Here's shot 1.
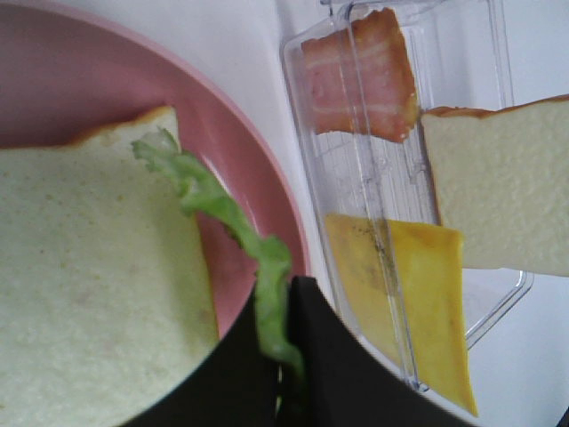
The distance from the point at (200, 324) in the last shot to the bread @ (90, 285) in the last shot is 1.7 in.
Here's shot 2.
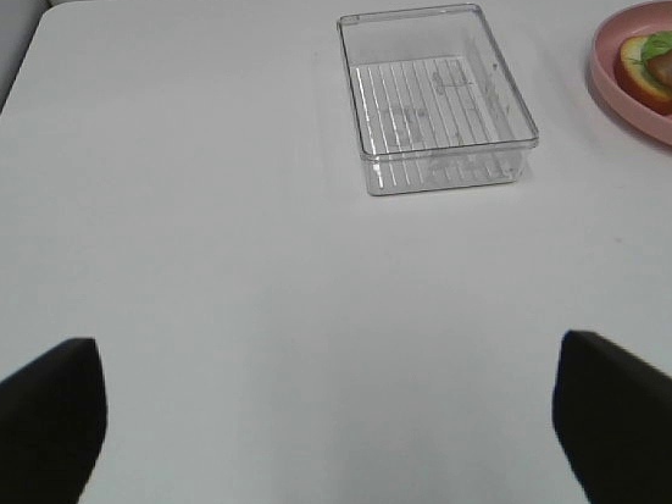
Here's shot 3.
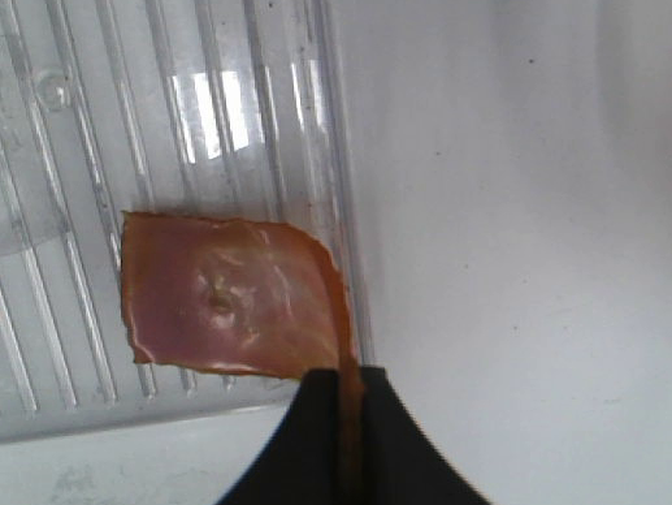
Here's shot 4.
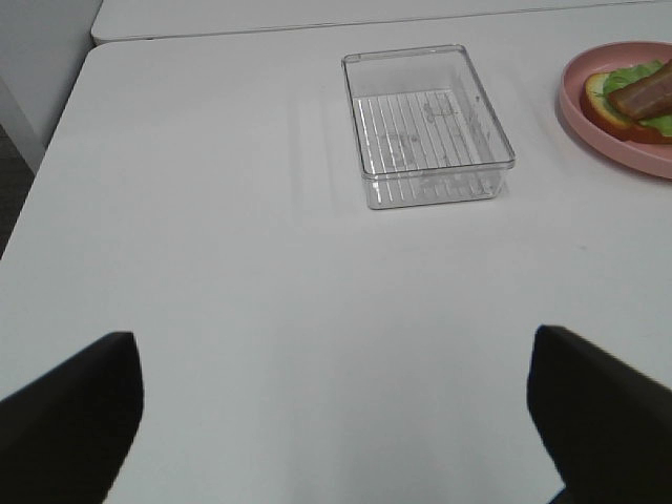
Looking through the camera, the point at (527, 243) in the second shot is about 17.6 in away.
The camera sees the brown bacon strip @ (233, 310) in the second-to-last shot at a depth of 6.5 in.
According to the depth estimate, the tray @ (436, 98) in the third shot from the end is 21.6 in from the camera.
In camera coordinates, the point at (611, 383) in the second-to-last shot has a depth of 7.4 in.
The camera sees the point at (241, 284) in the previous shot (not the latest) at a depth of 6.4 in.
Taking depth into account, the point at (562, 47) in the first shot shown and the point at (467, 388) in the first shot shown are 15.3 in apart.
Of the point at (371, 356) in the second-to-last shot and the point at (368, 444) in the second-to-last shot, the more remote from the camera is the point at (371, 356) in the second-to-last shot.
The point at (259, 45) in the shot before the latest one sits 6.1 in from the camera.
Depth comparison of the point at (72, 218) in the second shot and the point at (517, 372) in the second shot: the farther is the point at (72, 218) in the second shot.
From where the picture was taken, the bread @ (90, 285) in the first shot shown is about 5.4 in away.
